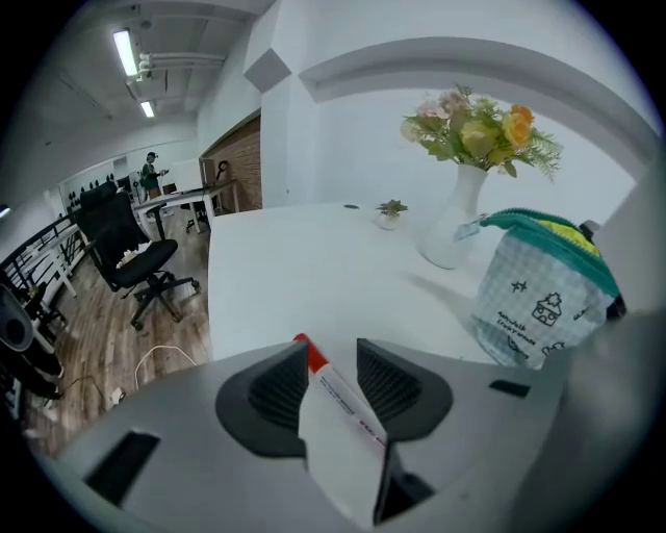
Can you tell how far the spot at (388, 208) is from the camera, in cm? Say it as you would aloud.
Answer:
Forty-one centimetres
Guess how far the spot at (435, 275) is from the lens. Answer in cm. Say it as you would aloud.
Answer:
Twenty-six centimetres
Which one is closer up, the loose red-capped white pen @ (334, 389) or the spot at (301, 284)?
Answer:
The loose red-capped white pen @ (334, 389)
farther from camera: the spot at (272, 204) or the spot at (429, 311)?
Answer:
The spot at (272, 204)
